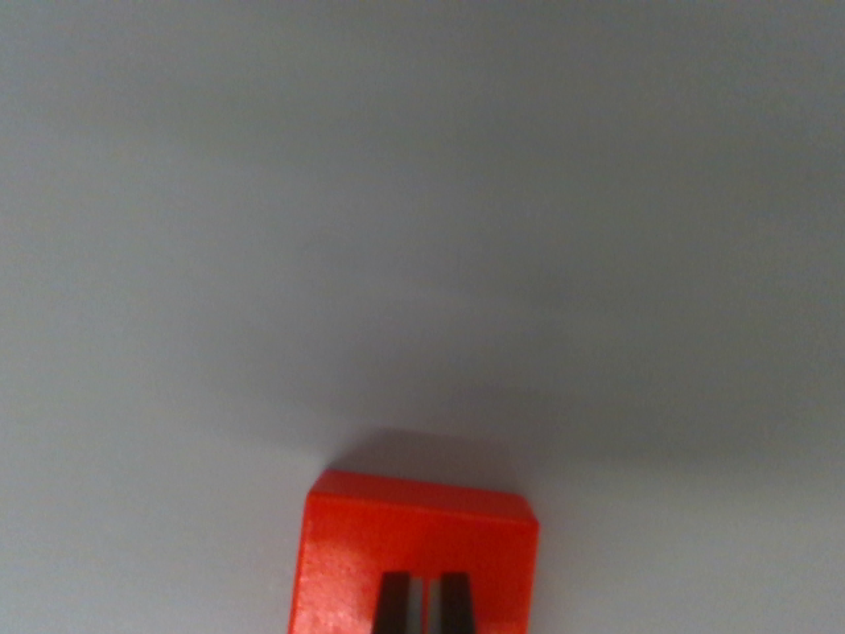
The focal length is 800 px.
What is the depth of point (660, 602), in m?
0.169
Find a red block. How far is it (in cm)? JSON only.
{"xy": [367, 525], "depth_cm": 14.8}
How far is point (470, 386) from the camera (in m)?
0.168
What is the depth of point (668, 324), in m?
0.167
